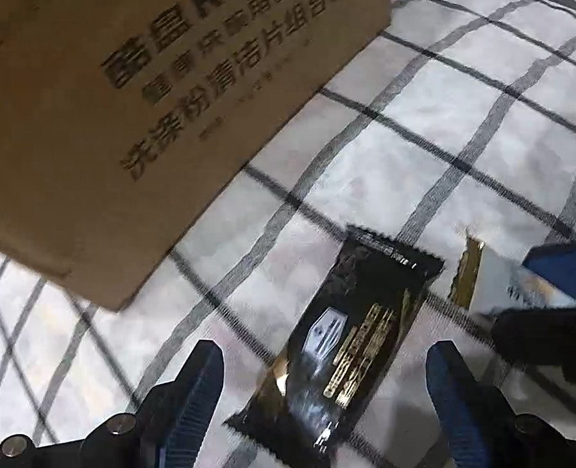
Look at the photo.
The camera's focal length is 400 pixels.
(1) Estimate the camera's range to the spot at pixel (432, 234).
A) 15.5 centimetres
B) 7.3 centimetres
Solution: A
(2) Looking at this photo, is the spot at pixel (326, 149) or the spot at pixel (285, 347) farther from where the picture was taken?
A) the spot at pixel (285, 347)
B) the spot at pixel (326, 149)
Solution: B
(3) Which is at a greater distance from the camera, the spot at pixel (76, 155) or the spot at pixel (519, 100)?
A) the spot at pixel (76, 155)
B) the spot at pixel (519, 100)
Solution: B
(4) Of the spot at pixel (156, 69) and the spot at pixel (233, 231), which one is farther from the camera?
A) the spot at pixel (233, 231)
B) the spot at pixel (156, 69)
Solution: A
